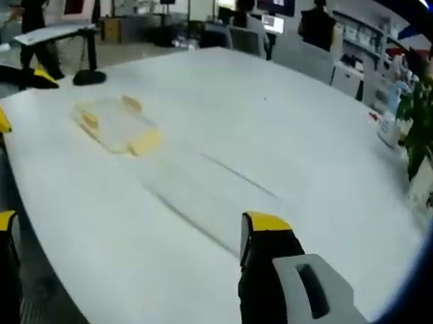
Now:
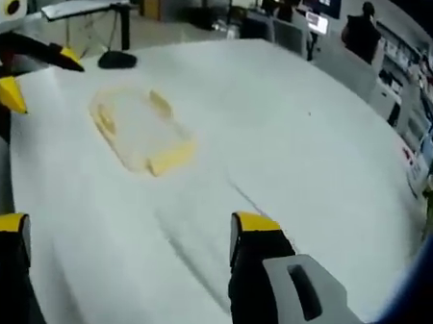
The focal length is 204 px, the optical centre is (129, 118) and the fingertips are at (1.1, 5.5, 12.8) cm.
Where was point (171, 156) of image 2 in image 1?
[147, 140]
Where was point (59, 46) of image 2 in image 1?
[31, 69]
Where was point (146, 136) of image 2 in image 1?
[124, 128]
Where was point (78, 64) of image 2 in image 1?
[55, 83]
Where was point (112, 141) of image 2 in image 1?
[94, 135]
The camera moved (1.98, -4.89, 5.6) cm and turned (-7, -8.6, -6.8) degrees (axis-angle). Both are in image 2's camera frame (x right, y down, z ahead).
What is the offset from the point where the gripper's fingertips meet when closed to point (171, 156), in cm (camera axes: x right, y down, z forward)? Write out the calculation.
In image 1: (147, 140)
Lens distortion: small
Corrected for the turn = (147, 140) rotated by (7, 8.6, 6.8) degrees = (177, 119)
Shift in y = 119 - 156 = -37 px
Pixels from centre = 119 - 118 = 1 px
Depth = (focal length * move down - pixels from centre * move ahead) / shift = (204 * (-4.89) - 1 * 5.6) / (-37) = (-997.56 - 5.6) / (-37) = -1003.16 / (-37) = 27.1 cm
Right of the camera: about 5.7 cm
Down from the camera: about 5.1 cm
From the fingertips = (right, down, depth) - fingertips = (5.7, 5.1, 27.1) - (1.1, 5.5, 12.8) = (4.6, -0.4, 14.3) cm
Between the fingers? no
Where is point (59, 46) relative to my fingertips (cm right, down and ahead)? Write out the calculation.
In image 1: (31, 69)
Lens distortion: too large to triangulate
Depth by eye: about 27.9 cm
Right of the camera: about -10.4 cm
Down from the camera: about -10.8 cm
From the fingertips = (right, down, depth) - fingertips = (-10.4, -10.8, 27.9) - (1.1, 5.5, 12.8) = (-11.5, -16.3, 15.1) cm
Between the fingers? no
